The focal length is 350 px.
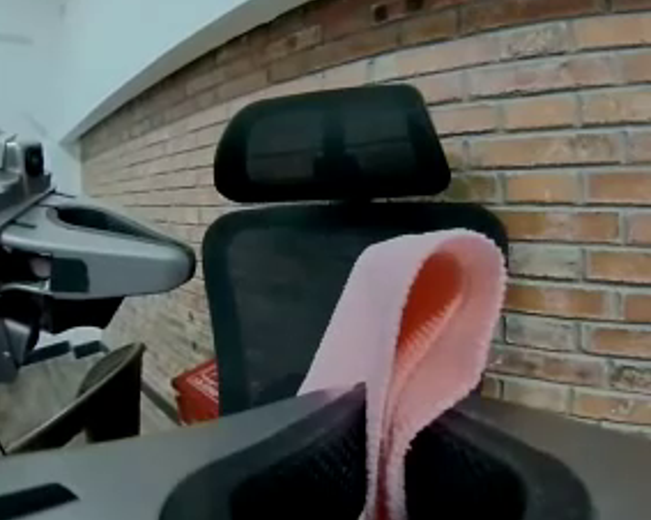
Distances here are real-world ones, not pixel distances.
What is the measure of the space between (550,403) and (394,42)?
73.3cm

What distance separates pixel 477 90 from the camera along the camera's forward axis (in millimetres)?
500

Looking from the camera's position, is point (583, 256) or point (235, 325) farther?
point (235, 325)

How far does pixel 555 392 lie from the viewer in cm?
51.1

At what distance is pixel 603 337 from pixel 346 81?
2.238 ft

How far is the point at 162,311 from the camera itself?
4.810 ft

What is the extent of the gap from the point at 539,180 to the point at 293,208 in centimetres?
43.3

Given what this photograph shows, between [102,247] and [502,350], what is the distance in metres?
0.599

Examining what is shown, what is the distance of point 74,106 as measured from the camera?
1.580 m

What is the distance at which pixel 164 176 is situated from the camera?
1258 mm

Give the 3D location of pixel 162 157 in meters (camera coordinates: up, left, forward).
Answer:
(0.372, 0.630, 1.255)

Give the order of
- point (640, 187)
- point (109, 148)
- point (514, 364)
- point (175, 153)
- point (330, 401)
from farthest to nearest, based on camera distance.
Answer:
point (109, 148)
point (175, 153)
point (514, 364)
point (640, 187)
point (330, 401)

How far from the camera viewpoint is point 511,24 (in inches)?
17.09

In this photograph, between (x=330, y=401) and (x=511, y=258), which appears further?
(x=511, y=258)

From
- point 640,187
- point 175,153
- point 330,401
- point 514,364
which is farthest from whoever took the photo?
point 175,153

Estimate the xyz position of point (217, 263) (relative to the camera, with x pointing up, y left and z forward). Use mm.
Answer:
(-9, 203, 656)

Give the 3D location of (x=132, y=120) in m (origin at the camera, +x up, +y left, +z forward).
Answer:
(0.594, 0.888, 1.424)

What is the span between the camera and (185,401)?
100.7 cm

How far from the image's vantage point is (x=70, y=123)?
1683mm

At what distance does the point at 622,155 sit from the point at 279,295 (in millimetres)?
598

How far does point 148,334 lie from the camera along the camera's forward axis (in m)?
1.639

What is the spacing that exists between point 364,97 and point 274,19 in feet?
1.651

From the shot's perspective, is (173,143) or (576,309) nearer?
(576,309)
